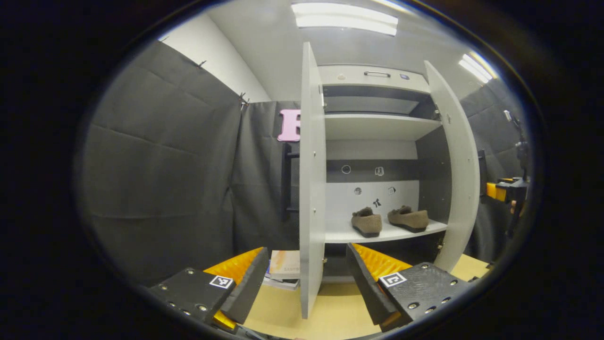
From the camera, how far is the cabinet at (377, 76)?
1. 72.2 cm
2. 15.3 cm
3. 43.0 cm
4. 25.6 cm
3. 43.0 cm

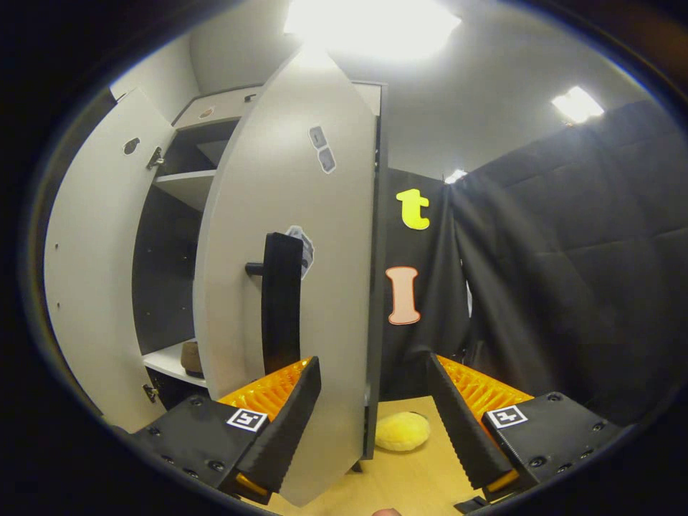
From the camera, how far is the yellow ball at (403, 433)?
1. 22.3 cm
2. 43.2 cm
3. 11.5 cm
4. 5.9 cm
2. 43.2 cm

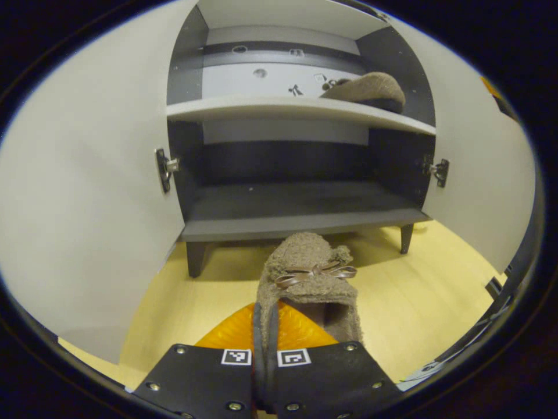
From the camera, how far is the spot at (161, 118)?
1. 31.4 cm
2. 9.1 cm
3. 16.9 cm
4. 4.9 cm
3. 16.9 cm

